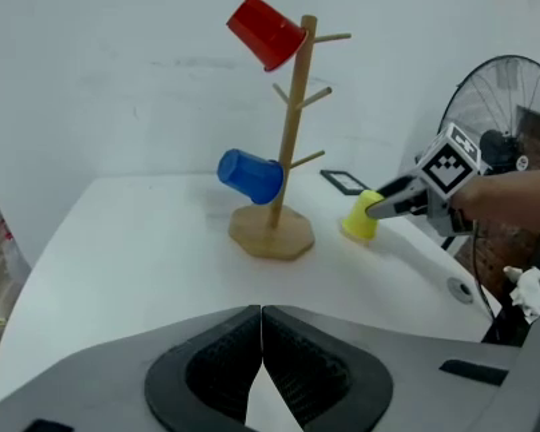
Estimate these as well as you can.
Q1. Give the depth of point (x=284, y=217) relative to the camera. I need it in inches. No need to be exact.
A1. 16 in

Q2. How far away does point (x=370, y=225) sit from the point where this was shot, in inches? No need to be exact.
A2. 15 in

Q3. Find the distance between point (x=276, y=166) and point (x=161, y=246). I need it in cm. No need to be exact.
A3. 22 cm

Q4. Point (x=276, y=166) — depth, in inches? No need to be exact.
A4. 11 in

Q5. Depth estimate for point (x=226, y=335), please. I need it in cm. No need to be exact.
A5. 8 cm

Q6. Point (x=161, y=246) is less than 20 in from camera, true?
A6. yes

